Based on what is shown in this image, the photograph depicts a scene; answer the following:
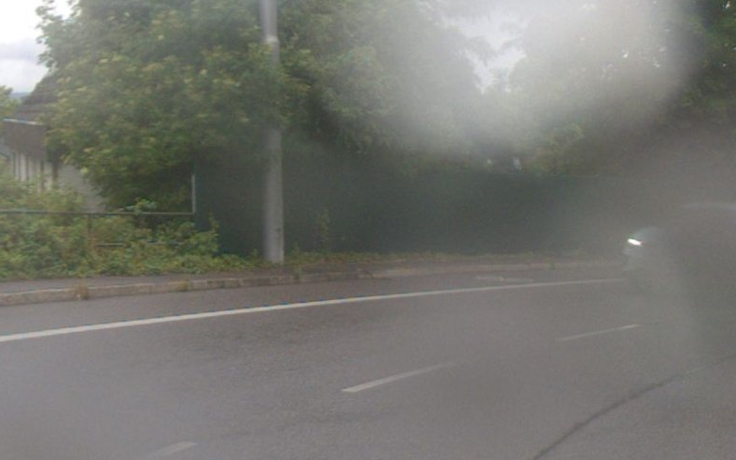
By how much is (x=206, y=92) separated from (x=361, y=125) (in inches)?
148

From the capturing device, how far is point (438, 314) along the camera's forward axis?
2048cm

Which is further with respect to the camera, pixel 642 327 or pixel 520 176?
pixel 520 176

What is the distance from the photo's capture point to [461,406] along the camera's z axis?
11707 millimetres

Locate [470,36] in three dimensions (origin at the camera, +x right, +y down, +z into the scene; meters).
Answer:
(1.99, -3.61, 29.57)

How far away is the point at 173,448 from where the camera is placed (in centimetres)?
932

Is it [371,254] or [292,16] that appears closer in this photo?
[292,16]

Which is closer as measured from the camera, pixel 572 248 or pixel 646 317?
pixel 646 317

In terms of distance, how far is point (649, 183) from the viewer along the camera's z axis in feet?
124

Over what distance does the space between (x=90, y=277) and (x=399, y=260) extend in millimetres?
10625

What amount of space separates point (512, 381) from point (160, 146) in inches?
489

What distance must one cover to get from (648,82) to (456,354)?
82.5ft

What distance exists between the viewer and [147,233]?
2361cm

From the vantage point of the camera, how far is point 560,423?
36.1 ft

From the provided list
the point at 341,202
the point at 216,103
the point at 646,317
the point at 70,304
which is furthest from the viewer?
the point at 341,202

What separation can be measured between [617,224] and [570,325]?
59.0 feet

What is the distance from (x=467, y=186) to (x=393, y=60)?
5088 millimetres

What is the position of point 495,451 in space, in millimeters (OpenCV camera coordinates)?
(823, 1357, 9818)

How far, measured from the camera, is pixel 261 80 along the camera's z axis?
24.5 metres

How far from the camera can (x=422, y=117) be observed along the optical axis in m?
28.4

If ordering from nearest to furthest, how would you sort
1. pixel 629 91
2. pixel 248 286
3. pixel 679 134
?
pixel 248 286 → pixel 629 91 → pixel 679 134

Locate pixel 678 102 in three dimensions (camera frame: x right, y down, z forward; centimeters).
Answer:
(807, -317, 3949)

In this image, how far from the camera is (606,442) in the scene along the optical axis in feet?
33.5
